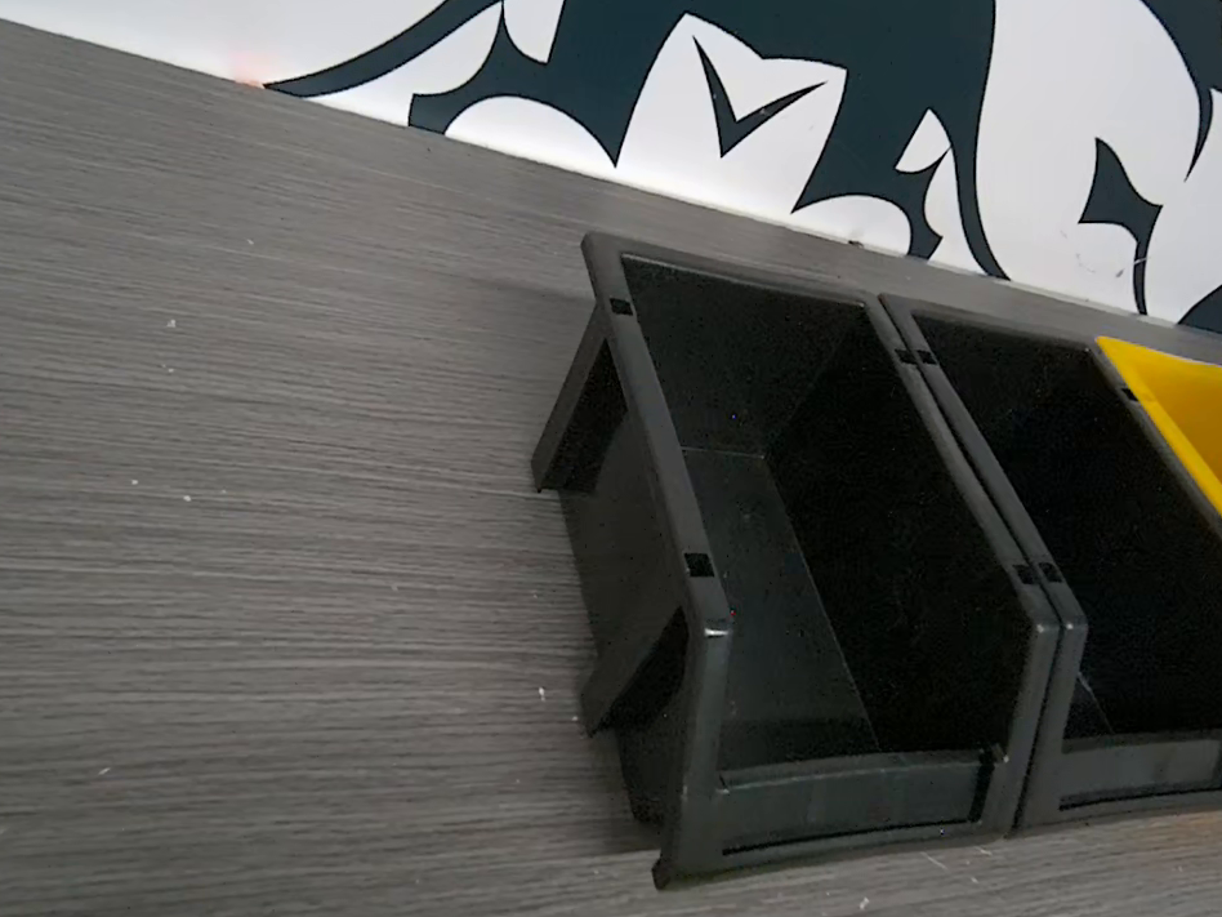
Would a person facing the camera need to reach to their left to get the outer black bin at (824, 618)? yes
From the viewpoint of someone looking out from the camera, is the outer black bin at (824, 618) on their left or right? right
